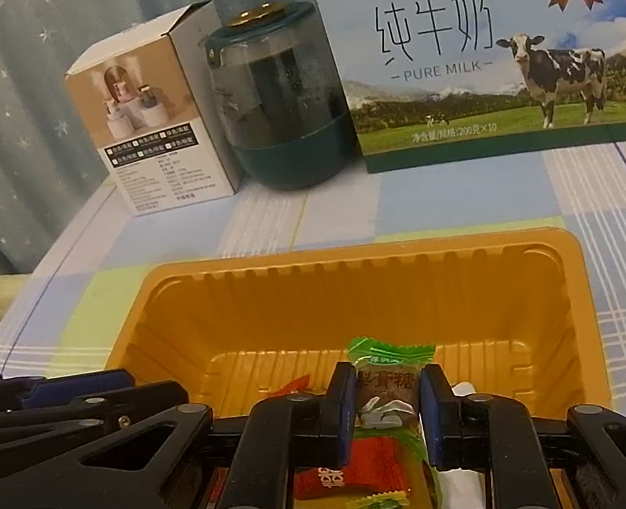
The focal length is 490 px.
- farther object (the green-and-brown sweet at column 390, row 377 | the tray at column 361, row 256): the tray
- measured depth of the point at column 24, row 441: 4.2 in
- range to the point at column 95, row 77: 17.0 in
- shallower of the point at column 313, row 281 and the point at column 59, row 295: the point at column 313, row 281
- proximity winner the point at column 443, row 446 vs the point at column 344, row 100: the point at column 443, row 446
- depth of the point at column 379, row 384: 5.3 in
